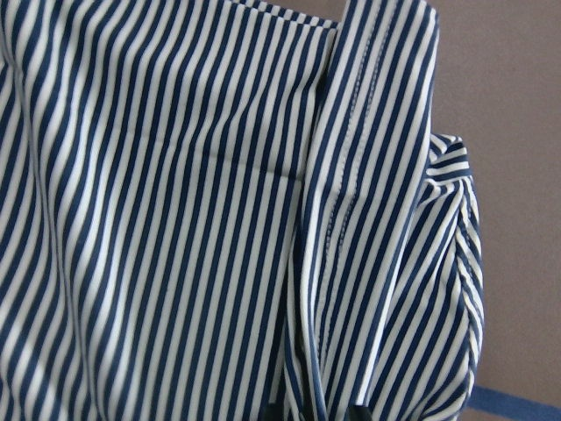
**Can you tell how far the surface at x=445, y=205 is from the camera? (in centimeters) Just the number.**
16.8

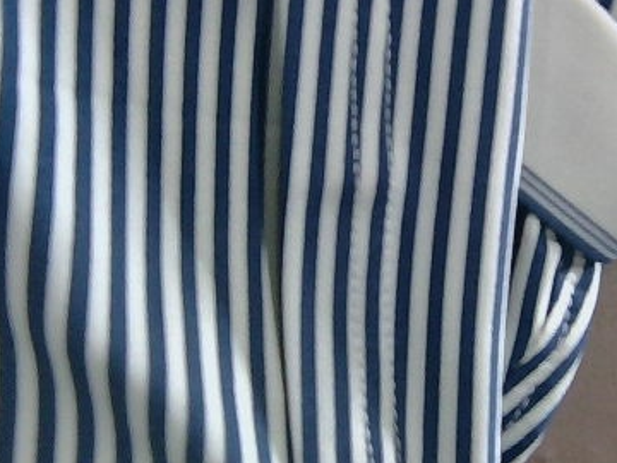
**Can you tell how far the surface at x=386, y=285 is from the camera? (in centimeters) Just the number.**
14.5

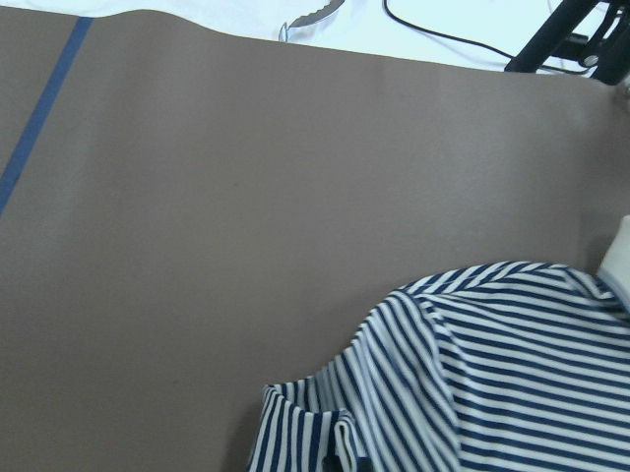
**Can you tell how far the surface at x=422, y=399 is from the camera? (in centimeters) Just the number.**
20.5

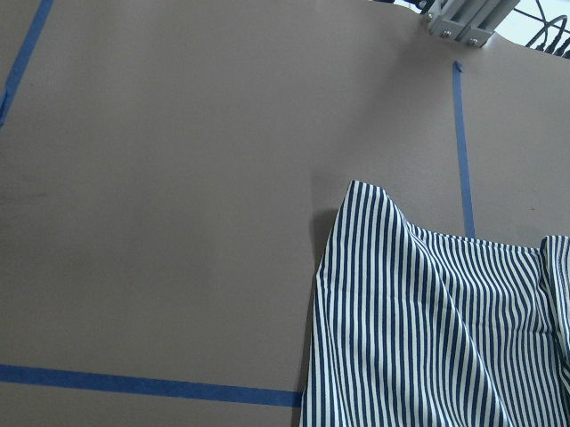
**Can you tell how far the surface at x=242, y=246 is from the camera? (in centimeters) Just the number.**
31.9

